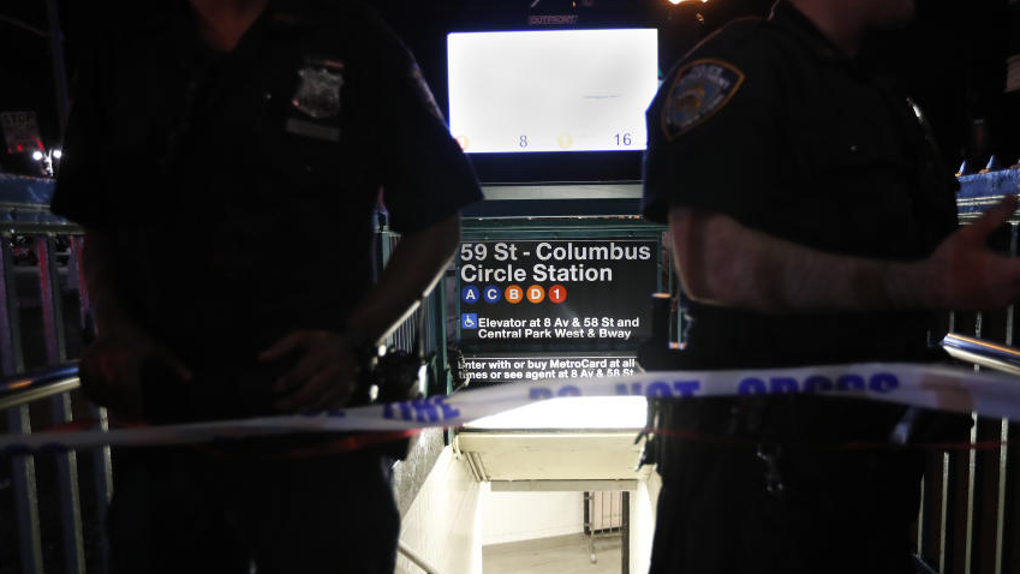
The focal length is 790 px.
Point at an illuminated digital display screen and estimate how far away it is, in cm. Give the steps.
Location: (552, 89)
Edge pixels: (448, 94), (655, 84)
Span in pixels = √((655 - 448)² + (94 - 84)²) = 207 px
Real span ≈ 111.3 cm
Depth = focal length × real span / span in pixels = 790 × 111.3 / 207 = 424.8 cm
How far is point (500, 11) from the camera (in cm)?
493.6
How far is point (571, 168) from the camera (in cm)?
475.0
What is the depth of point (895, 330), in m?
1.262
